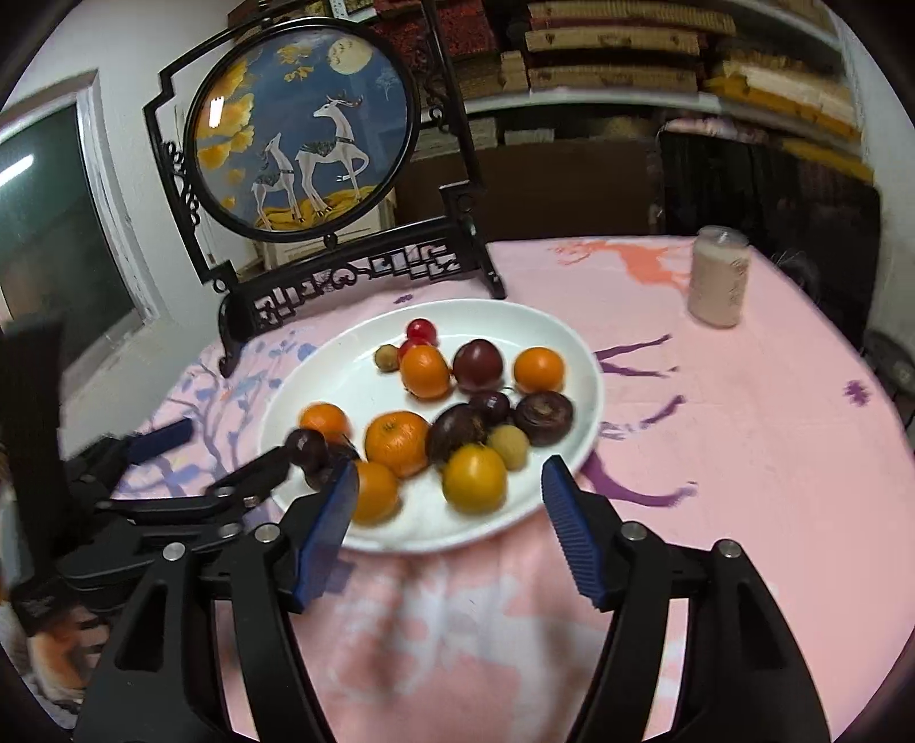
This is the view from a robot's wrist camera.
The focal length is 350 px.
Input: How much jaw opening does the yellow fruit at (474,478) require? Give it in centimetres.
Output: Roughly 3.3 centimeters.
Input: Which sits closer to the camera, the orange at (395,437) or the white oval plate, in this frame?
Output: The orange.
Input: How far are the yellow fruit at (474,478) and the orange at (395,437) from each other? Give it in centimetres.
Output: Roughly 5.8 centimeters.
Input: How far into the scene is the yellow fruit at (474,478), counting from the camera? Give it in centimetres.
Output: Roughly 17.2 centimeters.
